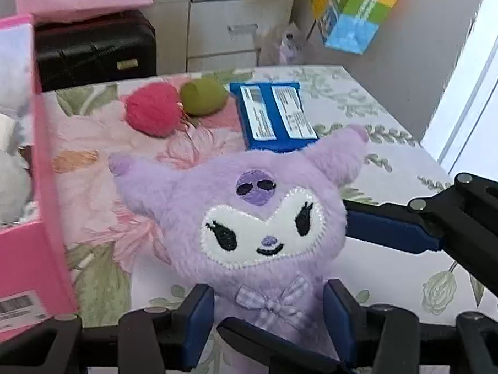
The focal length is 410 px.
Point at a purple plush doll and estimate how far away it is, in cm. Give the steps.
Position in the image: (253, 224)
Edges: (123, 199), (344, 239)
Span in the image = sqrt((344 - 123)^2 + (239 - 199)^2) = 225 px
Physical span: about 9.6 cm
Distance from the camera = focal length * physical span / span in the image = 410 * 9.6 / 225 = 17.5 cm
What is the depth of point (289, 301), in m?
0.158
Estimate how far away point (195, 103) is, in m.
0.419
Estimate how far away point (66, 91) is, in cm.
43.2
